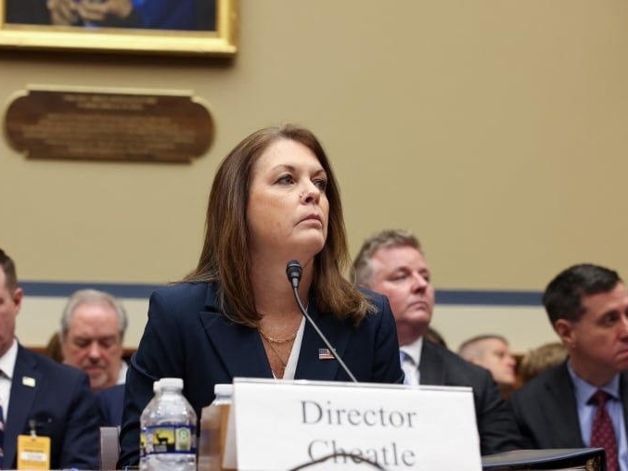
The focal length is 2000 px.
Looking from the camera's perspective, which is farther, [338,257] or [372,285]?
[372,285]

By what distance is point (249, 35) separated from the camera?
12.9 metres

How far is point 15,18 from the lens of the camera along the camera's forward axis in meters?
12.4

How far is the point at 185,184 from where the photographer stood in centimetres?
1268

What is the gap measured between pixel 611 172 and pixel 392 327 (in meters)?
7.51

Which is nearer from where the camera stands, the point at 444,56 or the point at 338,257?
the point at 338,257

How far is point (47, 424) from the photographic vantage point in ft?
28.5

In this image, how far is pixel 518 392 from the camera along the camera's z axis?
953 centimetres

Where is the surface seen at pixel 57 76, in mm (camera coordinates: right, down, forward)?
(-1605, -997, 12528)

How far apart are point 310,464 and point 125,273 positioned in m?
8.78

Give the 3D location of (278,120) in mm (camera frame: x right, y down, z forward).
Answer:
(-226, -741, 12828)

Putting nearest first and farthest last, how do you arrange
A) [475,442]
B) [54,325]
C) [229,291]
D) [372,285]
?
[475,442], [229,291], [372,285], [54,325]

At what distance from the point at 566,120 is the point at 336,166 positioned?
5.18ft

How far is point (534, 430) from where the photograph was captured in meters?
9.16

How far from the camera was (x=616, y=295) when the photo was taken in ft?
31.7

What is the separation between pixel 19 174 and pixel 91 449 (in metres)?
4.04

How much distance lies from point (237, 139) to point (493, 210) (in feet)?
5.67

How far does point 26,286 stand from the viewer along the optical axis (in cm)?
1234

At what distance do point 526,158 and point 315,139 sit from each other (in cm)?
728

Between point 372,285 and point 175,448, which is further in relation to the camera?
point 372,285

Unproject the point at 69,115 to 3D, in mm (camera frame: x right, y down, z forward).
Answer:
(-1527, -749, 12461)

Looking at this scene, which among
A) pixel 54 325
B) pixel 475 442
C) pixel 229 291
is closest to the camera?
pixel 475 442

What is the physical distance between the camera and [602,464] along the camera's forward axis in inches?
181
